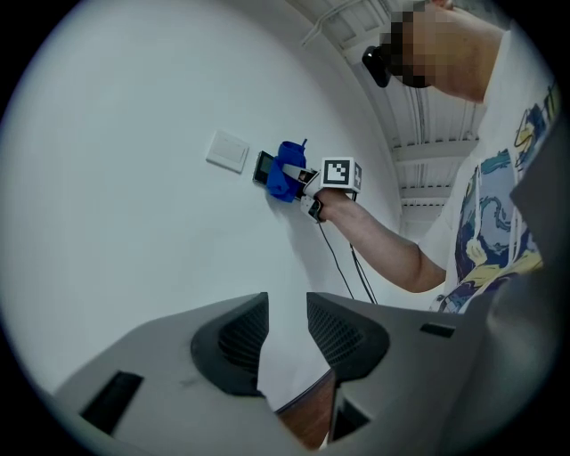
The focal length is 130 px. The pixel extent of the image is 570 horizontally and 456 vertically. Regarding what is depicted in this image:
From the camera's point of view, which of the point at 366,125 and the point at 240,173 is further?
the point at 366,125

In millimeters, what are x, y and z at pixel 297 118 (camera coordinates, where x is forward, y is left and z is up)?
(434, -42, 425)

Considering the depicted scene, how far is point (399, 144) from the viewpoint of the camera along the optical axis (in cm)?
175.8

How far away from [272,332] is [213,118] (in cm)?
62.6

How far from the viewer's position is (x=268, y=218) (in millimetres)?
362

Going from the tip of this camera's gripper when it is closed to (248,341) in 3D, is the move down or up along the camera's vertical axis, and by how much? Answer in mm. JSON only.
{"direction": "down", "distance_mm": 18}

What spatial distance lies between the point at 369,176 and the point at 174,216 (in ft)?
4.235

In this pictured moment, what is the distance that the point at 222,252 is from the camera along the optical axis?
0.282 m

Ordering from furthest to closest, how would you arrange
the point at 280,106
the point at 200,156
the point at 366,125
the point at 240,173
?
the point at 366,125 > the point at 280,106 > the point at 240,173 > the point at 200,156

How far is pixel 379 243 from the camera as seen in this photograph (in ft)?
0.847

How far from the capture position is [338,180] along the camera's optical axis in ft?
0.837

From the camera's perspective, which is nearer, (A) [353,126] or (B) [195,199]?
(B) [195,199]

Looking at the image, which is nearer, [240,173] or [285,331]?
[240,173]

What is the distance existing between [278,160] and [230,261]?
29.1cm

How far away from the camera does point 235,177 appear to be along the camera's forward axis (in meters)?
0.300

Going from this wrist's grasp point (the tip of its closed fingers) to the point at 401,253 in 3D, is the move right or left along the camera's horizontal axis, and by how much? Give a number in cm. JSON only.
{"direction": "right", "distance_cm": 24.5}

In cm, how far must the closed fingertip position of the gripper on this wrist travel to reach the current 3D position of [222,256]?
23.0

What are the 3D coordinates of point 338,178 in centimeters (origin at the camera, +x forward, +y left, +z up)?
(25.5, -10.7, 10.0)

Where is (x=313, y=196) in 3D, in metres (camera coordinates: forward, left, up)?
(0.300, -0.061, 0.072)

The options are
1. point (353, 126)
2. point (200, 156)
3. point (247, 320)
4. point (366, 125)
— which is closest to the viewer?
point (247, 320)

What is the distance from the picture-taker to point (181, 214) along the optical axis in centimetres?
22.7

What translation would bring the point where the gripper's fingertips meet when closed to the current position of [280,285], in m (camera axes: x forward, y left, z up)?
(0.279, 0.024, -0.122)

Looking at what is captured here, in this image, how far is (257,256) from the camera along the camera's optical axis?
0.341 m

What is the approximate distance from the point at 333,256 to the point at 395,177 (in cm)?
263.3

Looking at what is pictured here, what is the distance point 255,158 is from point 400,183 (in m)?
4.231

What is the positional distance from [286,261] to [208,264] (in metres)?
0.220

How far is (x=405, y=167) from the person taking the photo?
2269mm
